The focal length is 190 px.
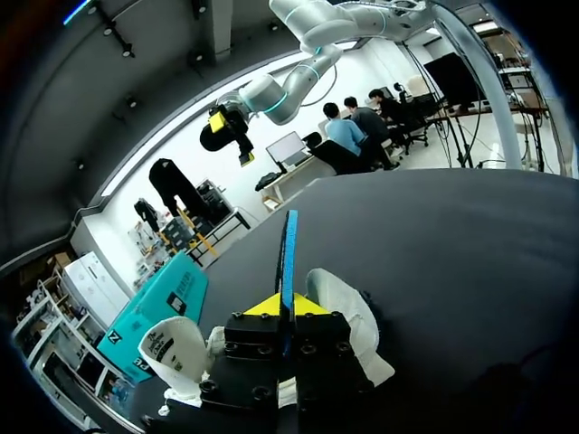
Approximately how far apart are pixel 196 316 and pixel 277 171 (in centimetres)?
289.7

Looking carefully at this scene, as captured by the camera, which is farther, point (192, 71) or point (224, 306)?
point (192, 71)

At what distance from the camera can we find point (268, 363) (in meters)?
0.060

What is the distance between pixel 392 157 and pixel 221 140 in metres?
3.033

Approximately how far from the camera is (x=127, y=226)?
2640 millimetres

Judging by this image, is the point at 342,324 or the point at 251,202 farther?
the point at 251,202

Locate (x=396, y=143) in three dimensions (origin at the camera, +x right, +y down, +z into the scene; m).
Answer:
(1.836, -1.324, 2.659)

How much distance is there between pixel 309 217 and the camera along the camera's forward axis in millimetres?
586

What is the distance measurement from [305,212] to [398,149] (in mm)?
3040

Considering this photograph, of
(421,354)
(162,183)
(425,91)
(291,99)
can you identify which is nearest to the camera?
(421,354)

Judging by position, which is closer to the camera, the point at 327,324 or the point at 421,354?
the point at 327,324

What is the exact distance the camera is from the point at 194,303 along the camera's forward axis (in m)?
0.465

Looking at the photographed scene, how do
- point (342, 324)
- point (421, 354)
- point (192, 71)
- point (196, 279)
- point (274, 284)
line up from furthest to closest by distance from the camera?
point (192, 71)
point (196, 279)
point (274, 284)
point (421, 354)
point (342, 324)

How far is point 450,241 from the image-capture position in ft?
0.600

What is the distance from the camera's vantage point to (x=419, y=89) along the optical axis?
242.3 centimetres

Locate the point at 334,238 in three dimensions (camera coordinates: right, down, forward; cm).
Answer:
(9.7, 3.5, 39.1)

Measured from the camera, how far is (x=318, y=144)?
1.970m

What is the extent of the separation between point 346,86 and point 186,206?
3715 millimetres

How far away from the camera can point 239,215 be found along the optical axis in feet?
9.111

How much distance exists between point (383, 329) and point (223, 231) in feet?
10.341

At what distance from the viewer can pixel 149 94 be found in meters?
1.973

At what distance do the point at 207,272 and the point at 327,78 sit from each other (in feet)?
12.963

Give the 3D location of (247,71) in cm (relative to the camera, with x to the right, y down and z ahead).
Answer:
(-67.3, -249.1, 240.8)
